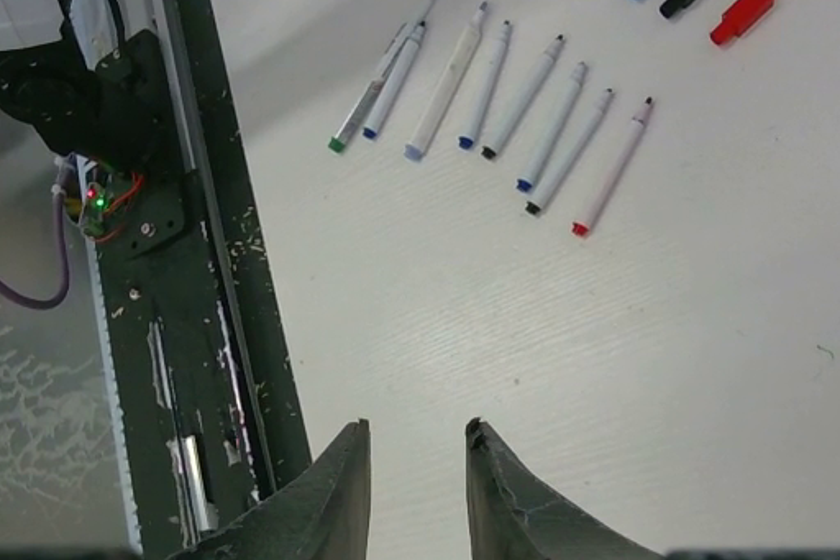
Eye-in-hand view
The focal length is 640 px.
If the red cap at pixel (x=752, y=4) were pushed directly away from the centre of the photo, which way would it move in the image, left or right?
Right.
If the white pen barrel at pixel (x=575, y=86) is pushed straight away from the red cap at pixel (x=752, y=4), which way does the white pen barrel at pixel (x=575, y=86) slide in the image, left or right?
Left.
Could the gripper sweep through the whole left half of the photo and hit the white pen barrel at pixel (x=575, y=86)?
No.
